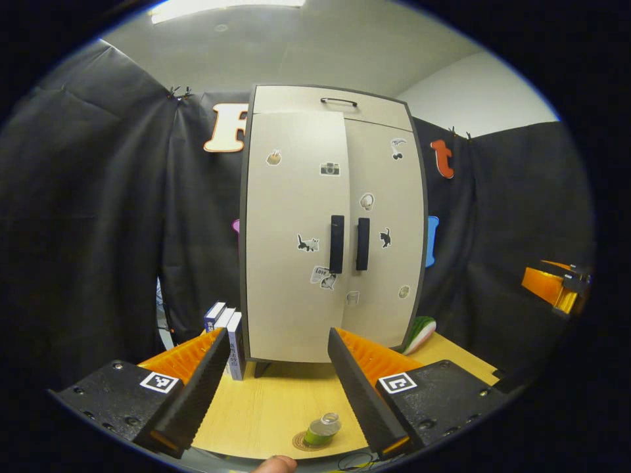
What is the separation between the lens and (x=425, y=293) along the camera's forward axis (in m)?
0.959

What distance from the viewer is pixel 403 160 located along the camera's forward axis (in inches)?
20.10

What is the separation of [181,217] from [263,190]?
489mm

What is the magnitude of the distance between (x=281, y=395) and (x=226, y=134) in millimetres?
1110

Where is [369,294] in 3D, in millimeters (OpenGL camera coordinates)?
(142, -167, -512)

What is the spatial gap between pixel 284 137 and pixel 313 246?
11.93 inches

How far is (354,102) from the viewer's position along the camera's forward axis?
0.487m

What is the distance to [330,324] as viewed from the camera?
49.4cm

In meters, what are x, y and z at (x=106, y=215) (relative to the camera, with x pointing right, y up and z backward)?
(-0.591, 0.074, -0.376)

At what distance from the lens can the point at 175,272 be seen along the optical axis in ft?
2.273

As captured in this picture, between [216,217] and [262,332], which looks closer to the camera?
[262,332]

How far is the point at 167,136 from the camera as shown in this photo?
63.3 cm

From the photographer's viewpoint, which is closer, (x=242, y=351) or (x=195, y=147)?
(x=242, y=351)

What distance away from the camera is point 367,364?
9.8cm

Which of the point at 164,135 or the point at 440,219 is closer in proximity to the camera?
the point at 164,135

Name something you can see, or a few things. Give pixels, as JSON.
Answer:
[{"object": "coaster", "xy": [301, 445]}, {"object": "tabletop", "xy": [262, 411]}]

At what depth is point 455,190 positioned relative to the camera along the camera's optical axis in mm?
936

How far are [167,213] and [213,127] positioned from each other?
46.5 cm
